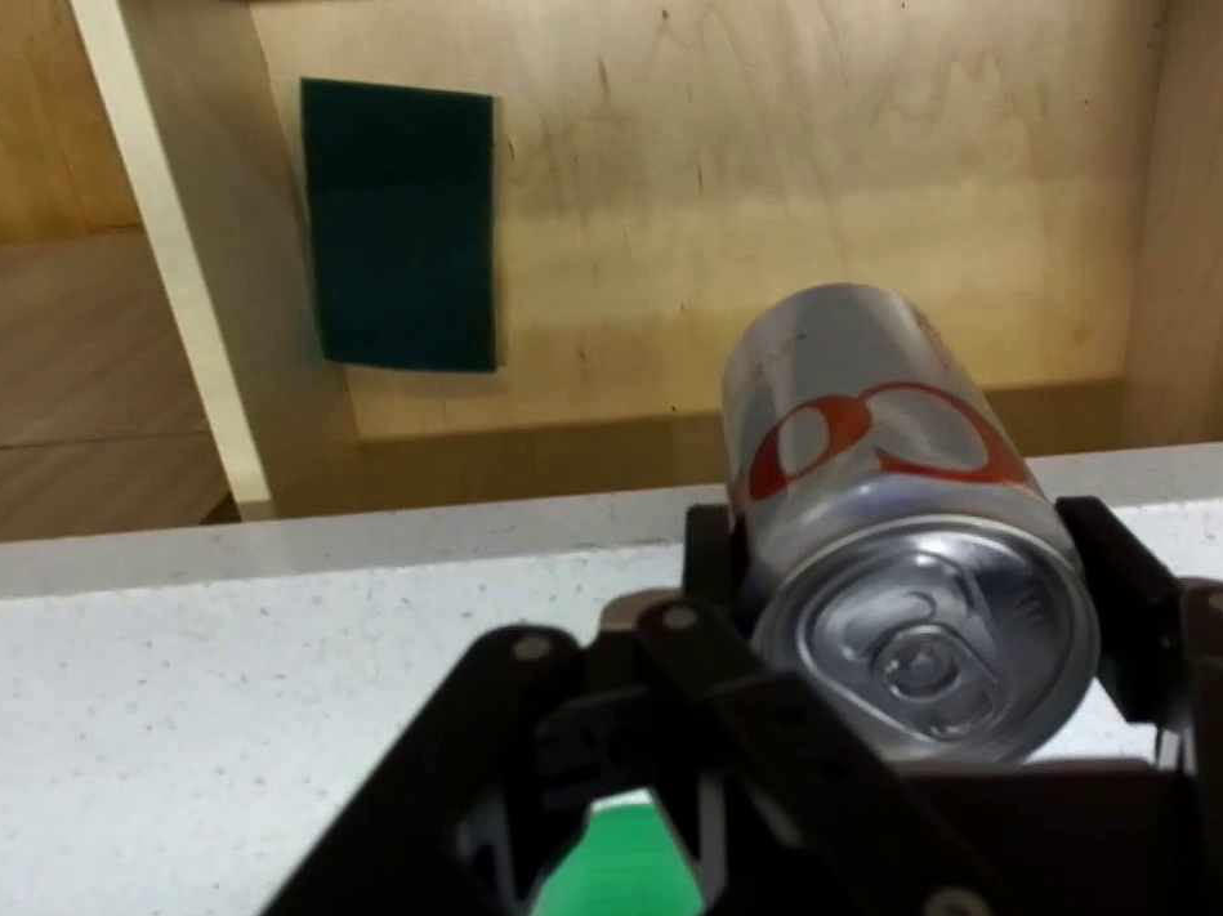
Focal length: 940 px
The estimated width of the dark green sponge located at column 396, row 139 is 7.1 centimetres.
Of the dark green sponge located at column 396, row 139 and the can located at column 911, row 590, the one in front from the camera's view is the can.
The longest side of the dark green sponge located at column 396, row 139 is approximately 11.0 centimetres.
